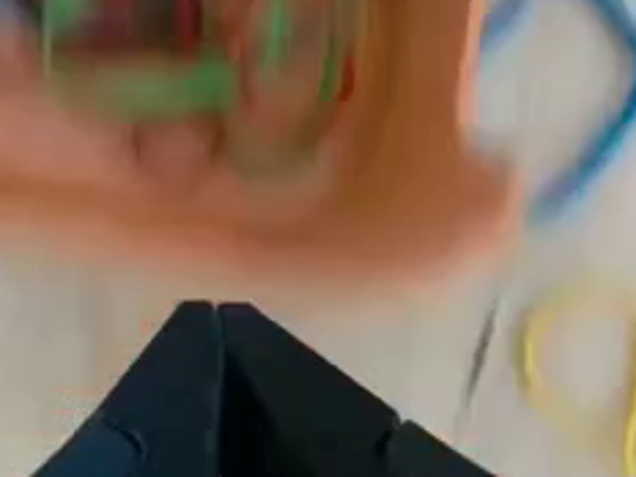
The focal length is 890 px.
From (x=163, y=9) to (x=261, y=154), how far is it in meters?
0.045

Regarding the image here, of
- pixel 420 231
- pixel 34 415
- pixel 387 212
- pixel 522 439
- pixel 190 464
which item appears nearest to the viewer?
pixel 190 464

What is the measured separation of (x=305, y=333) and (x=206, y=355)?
0.489ft

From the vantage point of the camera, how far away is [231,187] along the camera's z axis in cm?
22.9

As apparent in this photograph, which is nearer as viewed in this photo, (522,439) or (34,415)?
(34,415)

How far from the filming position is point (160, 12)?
21.2 cm

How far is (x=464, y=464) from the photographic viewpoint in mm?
71

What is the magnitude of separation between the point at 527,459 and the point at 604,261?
2.16 inches

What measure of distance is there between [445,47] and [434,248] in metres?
0.058

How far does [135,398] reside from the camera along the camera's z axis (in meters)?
0.077

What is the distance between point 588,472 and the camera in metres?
0.251

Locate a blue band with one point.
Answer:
(568, 69)

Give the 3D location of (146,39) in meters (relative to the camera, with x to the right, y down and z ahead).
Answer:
(-0.042, -0.049, 0.215)

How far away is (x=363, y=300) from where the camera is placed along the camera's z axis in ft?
0.788

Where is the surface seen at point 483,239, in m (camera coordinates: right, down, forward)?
(0.027, 0.000, 0.163)

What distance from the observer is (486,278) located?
24.7cm

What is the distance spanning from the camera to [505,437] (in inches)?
9.72

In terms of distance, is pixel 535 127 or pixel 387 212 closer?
pixel 387 212
